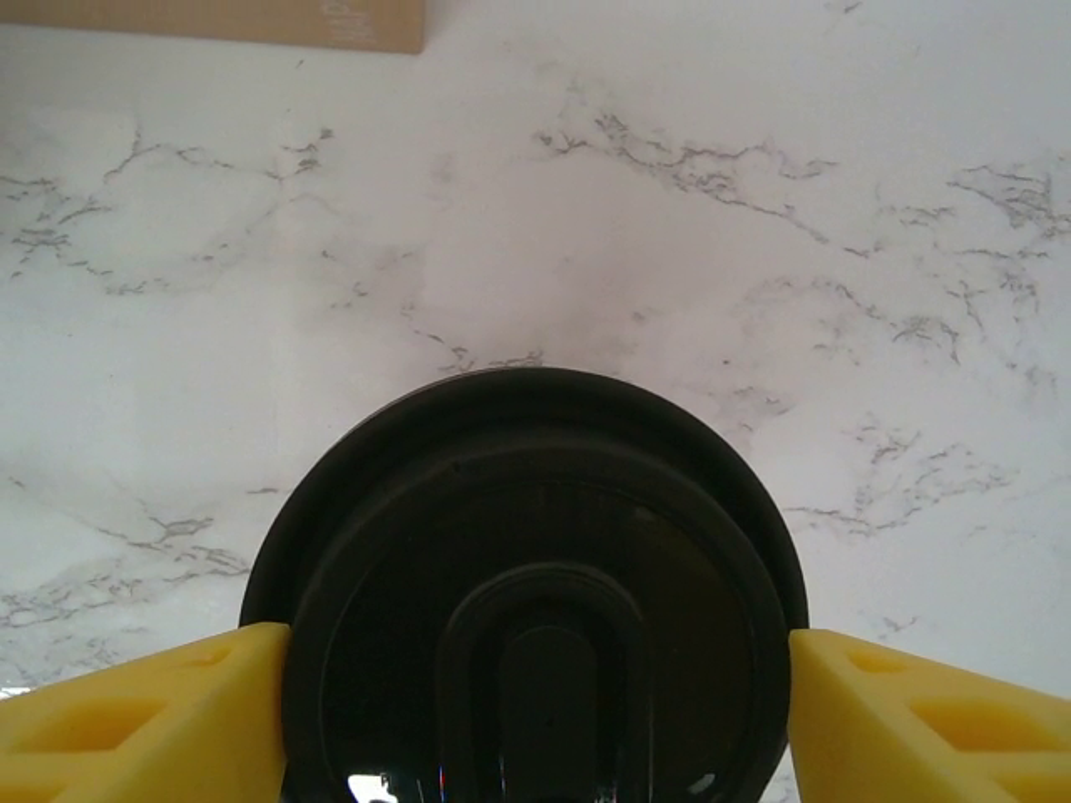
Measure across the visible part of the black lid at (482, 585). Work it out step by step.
Actual span ≈ 8.1 cm
Opposite edges: (250, 585), (802, 585)
Apparent span = 802 - 250 = 552 px
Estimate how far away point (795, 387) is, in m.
0.219
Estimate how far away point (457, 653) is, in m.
0.082
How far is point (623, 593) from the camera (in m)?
0.085
